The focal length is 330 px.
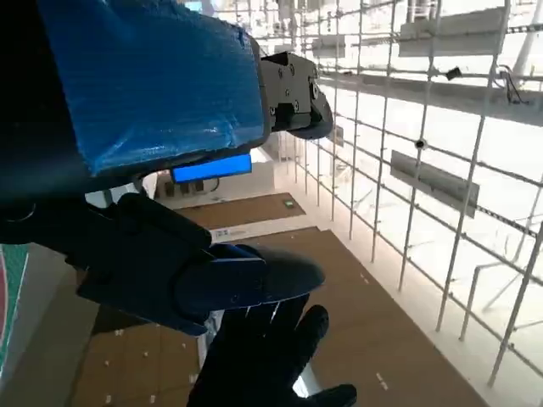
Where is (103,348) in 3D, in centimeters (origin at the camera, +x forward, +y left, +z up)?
(260.3, 131.4, -113.1)

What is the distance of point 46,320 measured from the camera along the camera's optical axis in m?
2.075

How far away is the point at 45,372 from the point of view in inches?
77.83

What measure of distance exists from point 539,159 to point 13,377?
11.208ft

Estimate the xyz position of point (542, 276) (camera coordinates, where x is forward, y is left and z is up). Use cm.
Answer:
(235.1, -194.2, -50.8)

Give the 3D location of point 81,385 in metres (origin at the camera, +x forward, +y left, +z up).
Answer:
(2.323, 1.330, -1.268)

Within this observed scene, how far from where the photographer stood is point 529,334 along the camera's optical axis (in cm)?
242.2

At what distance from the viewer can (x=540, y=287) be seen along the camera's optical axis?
236.3 centimetres

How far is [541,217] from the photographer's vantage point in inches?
90.81

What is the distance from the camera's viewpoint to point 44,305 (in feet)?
6.814

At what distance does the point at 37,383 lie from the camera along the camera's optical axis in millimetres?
1881

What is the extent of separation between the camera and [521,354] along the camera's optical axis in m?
2.426

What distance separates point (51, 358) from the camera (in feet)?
6.782
